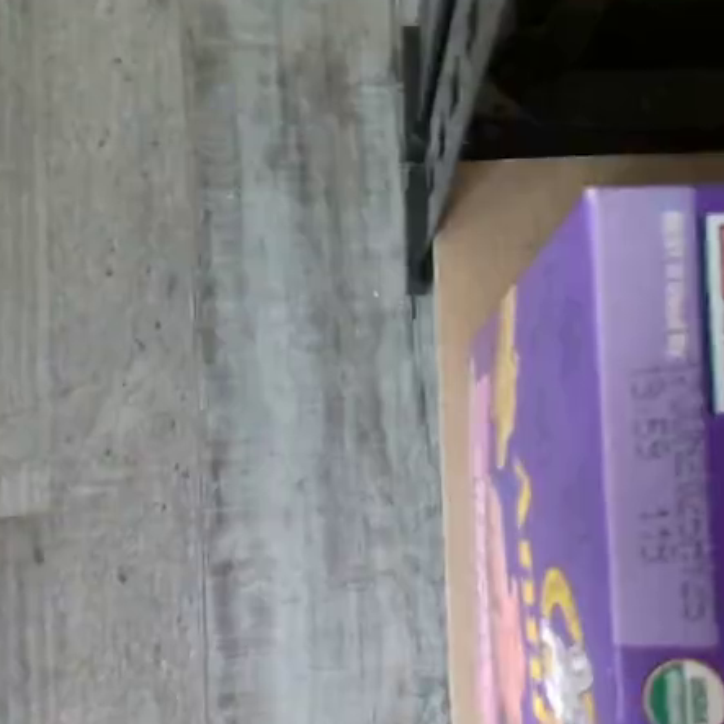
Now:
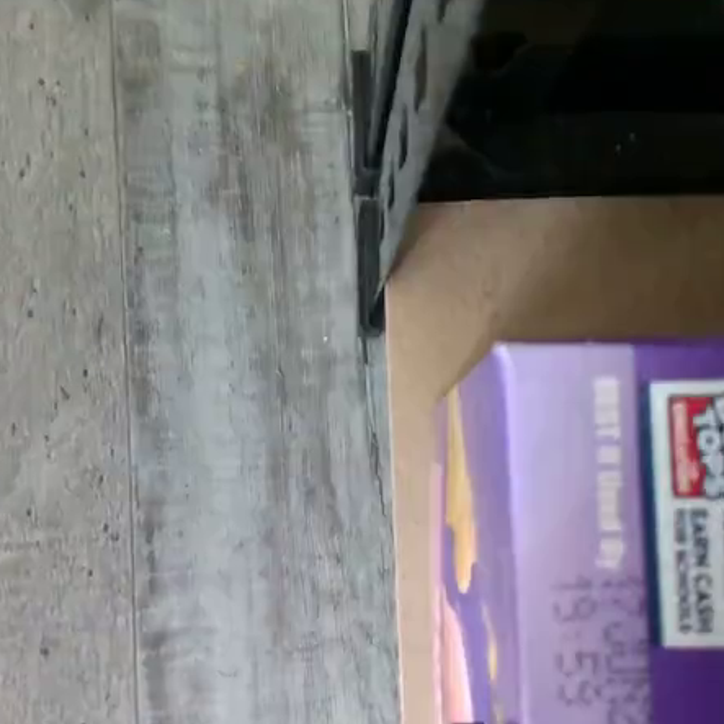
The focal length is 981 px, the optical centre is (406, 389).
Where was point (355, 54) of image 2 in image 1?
[405, 29]
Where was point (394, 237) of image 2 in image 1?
[443, 188]
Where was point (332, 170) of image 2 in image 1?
[383, 139]
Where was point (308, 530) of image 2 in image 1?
[360, 471]
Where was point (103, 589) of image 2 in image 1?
[176, 522]
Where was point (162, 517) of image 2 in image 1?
[228, 457]
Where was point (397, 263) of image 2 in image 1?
[445, 216]
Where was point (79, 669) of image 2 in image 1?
[153, 594]
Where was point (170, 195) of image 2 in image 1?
[235, 163]
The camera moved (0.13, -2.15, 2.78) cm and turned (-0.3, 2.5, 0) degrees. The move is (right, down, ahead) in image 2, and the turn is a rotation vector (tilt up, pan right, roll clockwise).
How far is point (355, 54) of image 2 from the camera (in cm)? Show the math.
In image 1: (405, 29)
Lens distortion: small
Without the rotation = (405, 29) rotated by (0.3, -2.5, 0) degrees = (362, 23)
Parallax in y = 23 - 54 = -31 px
Pixels from centre = 23 - 389 = -366 px
Depth = (focal length * move down - pixels from centre * move ahead) / parallax = (981 * (-2.15) - (-366) * 2.78) / (-31) = (-2109.15 - (-1017.48)) / (-31) = -1091.67 / (-31) = 35.2 cm
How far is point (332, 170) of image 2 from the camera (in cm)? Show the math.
In image 1: (383, 139)
Lens distortion: small
Without the rotation = (383, 139) rotated by (0.3, -2.5, 0) degrees = (340, 133)
Parallax in y = 133 - 170 = -37 px
Pixels from centre = 133 - 389 = -256 px
Depth = (focal length * move down - pixels from centre * move ahead) / parallax = (981 * (-2.15) - (-256) * 2.78) / (-37) = (-2109.15 - (-711.68)) / (-37) = -1397.47 / (-37) = 37.8 cm
